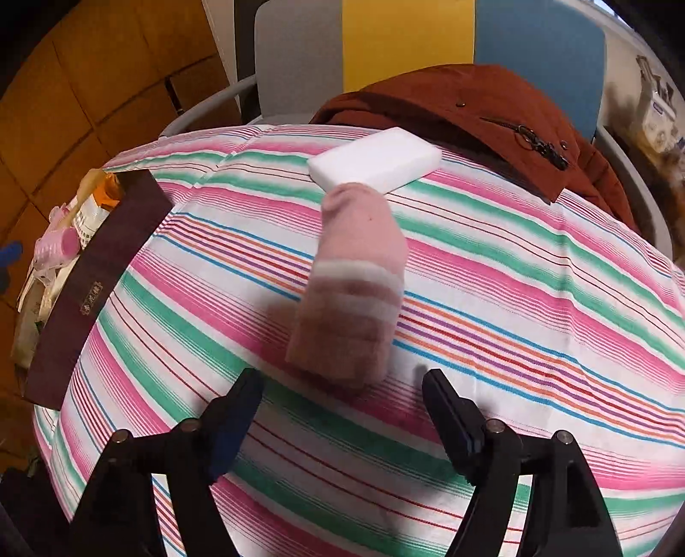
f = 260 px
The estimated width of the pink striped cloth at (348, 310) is 1.7 in.
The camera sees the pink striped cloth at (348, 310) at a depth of 4.4 in.
